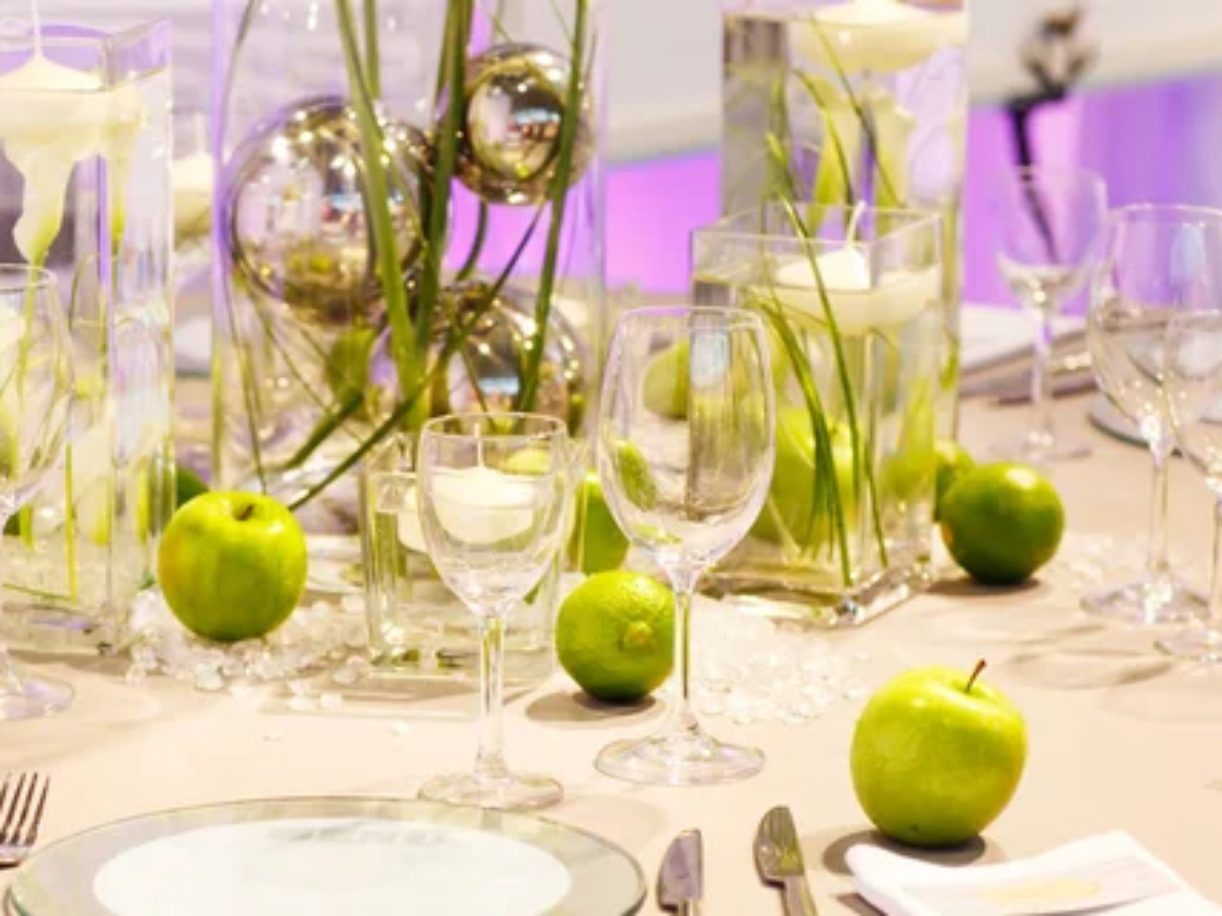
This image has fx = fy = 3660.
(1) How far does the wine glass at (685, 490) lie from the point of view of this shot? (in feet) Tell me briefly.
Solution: 5.9 ft or so.
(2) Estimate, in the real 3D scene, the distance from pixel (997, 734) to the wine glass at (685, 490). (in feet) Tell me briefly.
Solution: 0.7 ft
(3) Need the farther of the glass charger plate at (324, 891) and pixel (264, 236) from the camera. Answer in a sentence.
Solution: It would be pixel (264, 236).
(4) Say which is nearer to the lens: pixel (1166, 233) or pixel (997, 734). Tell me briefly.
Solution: pixel (997, 734)
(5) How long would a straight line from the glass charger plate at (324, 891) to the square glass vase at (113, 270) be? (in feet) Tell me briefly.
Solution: Roughly 1.8 ft in a straight line.
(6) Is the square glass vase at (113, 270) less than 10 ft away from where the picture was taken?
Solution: Yes
